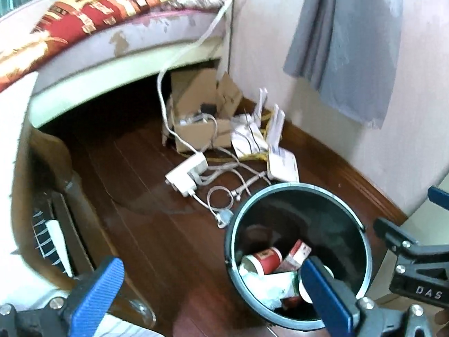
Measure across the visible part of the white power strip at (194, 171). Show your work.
Actual size: about 13.0 cm
Endpoints: (174, 188), (207, 162)
Size in the image = sqrt((207 - 174)^2 + (188 - 162)^2) = 42 px
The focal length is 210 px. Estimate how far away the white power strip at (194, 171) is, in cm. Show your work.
Depth = focal length * actual size / size in the image = 210 * 13.0 / 42 = 65.0 cm
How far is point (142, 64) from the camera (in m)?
0.572
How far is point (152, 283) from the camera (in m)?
0.476
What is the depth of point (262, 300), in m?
0.344
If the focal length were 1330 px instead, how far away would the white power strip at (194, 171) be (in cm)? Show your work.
Depth = focal length * actual size / size in the image = 1330 * 13.0 / 42 = 411.7 cm
